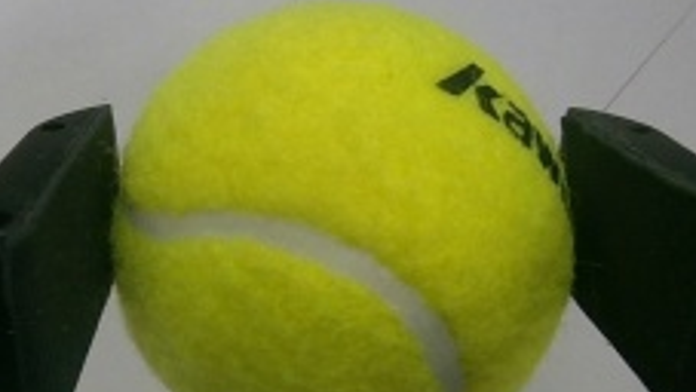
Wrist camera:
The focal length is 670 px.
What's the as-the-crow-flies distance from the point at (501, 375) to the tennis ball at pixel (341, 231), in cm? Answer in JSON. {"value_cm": 2.8}
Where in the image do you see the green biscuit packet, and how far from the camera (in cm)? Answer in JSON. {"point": null, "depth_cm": null}
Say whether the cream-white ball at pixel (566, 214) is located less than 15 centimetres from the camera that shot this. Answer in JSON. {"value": null}
